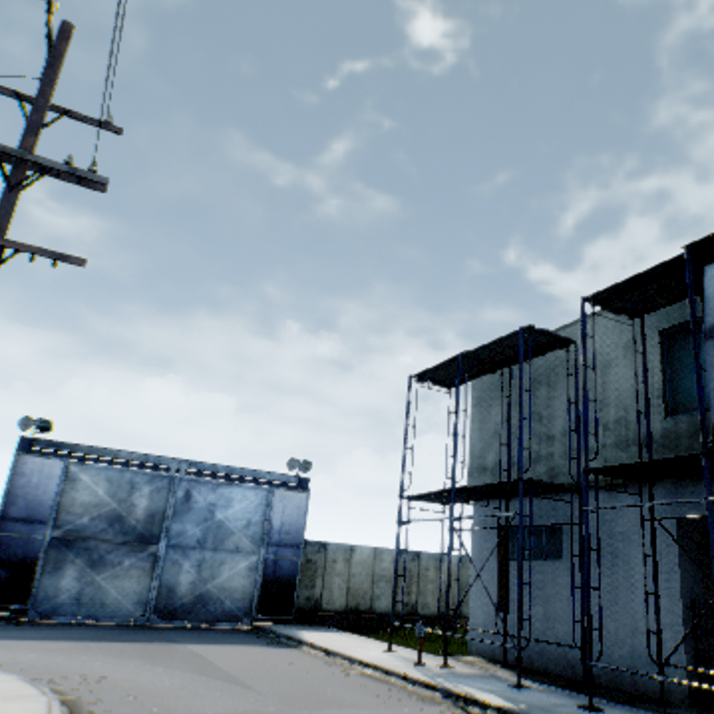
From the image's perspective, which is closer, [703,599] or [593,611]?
[703,599]

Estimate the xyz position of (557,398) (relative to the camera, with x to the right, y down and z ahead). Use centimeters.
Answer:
(627, 130, 1925)

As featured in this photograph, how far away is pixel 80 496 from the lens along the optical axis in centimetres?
2536

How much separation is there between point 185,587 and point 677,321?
68.1 feet

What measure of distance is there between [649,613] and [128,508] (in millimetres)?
19352

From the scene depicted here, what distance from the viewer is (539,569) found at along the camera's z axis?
1858 cm

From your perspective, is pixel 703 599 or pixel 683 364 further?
pixel 683 364

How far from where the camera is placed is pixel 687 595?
1426 cm

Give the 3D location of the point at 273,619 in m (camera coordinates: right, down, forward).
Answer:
(-3.35, 10.92, 27.05)

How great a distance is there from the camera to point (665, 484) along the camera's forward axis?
49.8ft

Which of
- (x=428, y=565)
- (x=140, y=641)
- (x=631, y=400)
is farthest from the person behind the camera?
(x=428, y=565)

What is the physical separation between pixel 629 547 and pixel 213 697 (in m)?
10.3

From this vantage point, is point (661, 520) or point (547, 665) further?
point (547, 665)

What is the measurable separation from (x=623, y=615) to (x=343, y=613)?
15.8 meters

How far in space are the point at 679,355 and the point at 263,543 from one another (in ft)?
62.1

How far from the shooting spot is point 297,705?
12.1 meters

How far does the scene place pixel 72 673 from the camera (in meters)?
13.9

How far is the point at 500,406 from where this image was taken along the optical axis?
862 inches

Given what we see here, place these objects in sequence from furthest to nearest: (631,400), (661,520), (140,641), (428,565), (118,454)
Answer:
(428,565) → (118,454) → (140,641) → (631,400) → (661,520)

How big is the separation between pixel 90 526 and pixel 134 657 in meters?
9.77

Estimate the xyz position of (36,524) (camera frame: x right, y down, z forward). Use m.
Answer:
(-11.58, 6.12, 24.47)

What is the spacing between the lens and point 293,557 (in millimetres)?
28009

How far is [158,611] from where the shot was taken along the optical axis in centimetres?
2548
